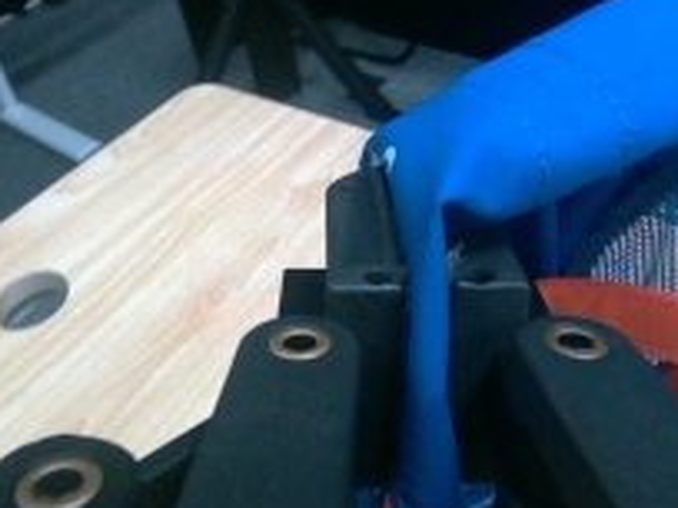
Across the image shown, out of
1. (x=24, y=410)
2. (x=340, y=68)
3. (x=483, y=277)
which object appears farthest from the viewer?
(x=340, y=68)

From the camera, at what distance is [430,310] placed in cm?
8.0

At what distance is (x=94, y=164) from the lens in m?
0.559

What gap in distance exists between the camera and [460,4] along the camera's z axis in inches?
58.79

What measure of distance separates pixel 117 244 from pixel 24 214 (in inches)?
3.56

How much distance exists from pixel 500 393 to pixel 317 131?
1.610 feet

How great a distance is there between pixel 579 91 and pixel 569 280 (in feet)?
0.099

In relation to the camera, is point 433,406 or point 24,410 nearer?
point 433,406

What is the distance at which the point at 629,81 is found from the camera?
0.086 m

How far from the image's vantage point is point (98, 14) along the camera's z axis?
2148 millimetres

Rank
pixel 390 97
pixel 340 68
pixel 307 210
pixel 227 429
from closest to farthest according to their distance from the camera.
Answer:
pixel 227 429 < pixel 307 210 < pixel 340 68 < pixel 390 97

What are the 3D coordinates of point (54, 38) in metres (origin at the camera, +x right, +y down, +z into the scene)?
(-0.835, -0.635, 2.057)

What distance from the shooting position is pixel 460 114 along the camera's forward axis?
88 mm

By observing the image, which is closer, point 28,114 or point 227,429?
point 227,429

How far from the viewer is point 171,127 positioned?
58.3cm

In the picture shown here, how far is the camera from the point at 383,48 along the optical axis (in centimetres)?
177.7

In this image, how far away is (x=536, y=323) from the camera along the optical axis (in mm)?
78

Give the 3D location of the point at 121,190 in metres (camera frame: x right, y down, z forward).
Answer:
(-0.162, -0.047, 0.530)

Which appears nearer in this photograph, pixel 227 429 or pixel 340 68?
pixel 227 429

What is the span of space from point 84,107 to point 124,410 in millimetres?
1526

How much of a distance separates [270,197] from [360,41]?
1.404m

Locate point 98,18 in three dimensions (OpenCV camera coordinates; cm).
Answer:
(-73.0, -71.5, 212.1)
